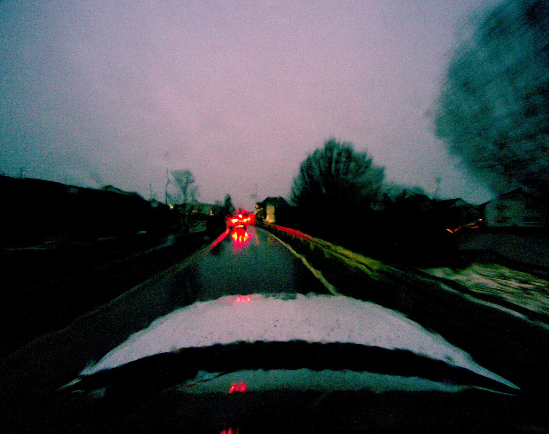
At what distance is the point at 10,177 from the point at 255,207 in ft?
111

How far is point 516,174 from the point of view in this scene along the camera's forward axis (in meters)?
3.79

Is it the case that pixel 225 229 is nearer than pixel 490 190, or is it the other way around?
pixel 490 190

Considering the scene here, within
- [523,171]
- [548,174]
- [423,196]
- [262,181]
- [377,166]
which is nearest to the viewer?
[548,174]

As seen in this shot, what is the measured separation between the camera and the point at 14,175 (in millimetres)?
9598

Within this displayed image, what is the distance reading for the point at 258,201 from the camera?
140ft

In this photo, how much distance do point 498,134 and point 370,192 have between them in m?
9.81

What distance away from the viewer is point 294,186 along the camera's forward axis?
15.2 meters

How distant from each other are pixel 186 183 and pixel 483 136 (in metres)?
9.97

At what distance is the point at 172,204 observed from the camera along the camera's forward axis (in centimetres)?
917

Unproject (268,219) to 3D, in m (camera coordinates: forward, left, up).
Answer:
(22.97, 1.07, -0.44)

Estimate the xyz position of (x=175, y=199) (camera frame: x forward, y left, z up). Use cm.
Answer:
(929, 464, 71)

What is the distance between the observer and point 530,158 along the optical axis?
3193 mm

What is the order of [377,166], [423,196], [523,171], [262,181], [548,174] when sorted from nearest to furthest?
[548,174] < [523,171] < [377,166] < [423,196] < [262,181]

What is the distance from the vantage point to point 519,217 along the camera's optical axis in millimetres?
3730

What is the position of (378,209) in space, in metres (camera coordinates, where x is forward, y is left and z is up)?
(20.00, -9.73, 0.57)

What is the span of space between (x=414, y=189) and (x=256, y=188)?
28314 mm

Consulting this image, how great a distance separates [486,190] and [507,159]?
646mm

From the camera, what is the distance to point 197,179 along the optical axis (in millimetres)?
9612

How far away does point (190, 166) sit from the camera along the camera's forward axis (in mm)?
9746

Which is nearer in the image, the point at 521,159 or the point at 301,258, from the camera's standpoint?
the point at 521,159

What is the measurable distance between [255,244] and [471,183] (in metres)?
39.7

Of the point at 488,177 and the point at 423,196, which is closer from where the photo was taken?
the point at 488,177
